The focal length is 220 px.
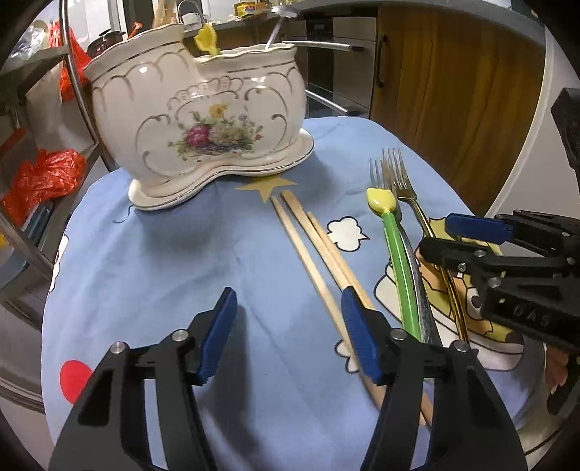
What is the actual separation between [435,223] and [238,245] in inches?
6.24

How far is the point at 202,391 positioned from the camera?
9.3cm

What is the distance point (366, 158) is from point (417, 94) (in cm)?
33.6

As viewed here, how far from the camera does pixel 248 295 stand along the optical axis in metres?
0.130

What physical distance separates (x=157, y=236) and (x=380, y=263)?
6.70 inches

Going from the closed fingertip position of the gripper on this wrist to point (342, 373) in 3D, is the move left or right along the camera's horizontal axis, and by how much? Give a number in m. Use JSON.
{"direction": "right", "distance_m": 0.029}

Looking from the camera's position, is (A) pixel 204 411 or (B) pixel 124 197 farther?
(B) pixel 124 197

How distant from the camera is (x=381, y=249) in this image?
0.481 ft

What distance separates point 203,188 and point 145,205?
57mm

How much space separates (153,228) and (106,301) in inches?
2.94

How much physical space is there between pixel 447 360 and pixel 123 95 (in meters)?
0.212

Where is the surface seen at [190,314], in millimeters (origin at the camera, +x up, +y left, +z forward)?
(-47, 59, 122)

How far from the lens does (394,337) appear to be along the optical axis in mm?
71

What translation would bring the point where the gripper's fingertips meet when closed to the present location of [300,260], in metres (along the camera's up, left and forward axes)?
(0.020, -0.009, 0.014)

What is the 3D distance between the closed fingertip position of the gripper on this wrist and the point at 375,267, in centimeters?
6.1

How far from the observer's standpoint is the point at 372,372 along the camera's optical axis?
65 mm

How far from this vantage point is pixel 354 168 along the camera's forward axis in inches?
8.00

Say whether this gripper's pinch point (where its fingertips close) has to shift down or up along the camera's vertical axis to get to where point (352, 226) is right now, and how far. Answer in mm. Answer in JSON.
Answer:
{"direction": "up", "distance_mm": 43}

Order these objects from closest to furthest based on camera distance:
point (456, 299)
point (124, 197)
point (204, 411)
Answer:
point (204, 411) < point (456, 299) < point (124, 197)

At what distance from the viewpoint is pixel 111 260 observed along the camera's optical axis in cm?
14.4

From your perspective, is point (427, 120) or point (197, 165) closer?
point (197, 165)

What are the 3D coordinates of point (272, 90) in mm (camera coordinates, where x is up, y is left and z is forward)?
(100, 10, 127)

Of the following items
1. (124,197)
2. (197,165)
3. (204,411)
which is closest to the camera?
(204,411)

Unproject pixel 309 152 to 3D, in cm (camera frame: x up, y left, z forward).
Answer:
(7.6, -1.9, 18.9)

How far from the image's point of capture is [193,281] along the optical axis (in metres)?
0.136

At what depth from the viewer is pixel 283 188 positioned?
19.0cm

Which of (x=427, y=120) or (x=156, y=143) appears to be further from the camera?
(x=427, y=120)
